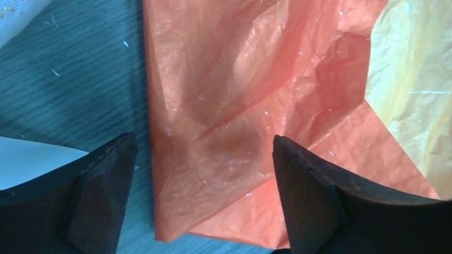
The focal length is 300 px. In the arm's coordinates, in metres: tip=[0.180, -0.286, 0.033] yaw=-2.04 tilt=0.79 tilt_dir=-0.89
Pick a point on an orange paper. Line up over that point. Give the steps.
Orange paper: at (262, 7)
Where the gripper would land: (202, 142)
Offset right in the image ≈ 0.022 m
Offset up in the image ≈ 0.064 m
Image right, in the arm's axes = (cos(yaw), sin(yaw)) = (cos(-2.04), sin(-2.04)) = (-0.452, -0.892)
Image up, in the arm's axes = (-sin(yaw), cos(yaw)) = (0.892, -0.452)
Move = offset right × image right + offset up × image up = 0.022 × (-0.452, -0.892) + 0.064 × (0.892, -0.452) = (0.047, -0.049) m
Target = tip + move = (0.180, -0.286) + (0.047, -0.049) = (0.227, -0.335) m
Distance to move = √(0.047² + (-0.049)²) = 0.068 m
Lined up before moving (within 0.02 m)? 0.068 ≥ 0.02, so no
